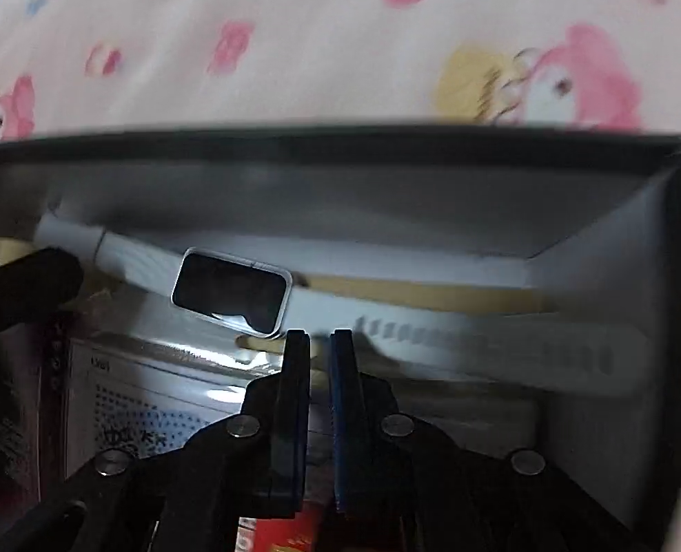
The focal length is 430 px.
The spot at pixel 480,199 sits nine centimetres from the camera.
Of the spot at pixel 291,210 and the spot at pixel 220,341, the one sitting further away is the spot at pixel 220,341.
Looking through the camera, the spot at pixel 80,232 is about fifteen centimetres away.
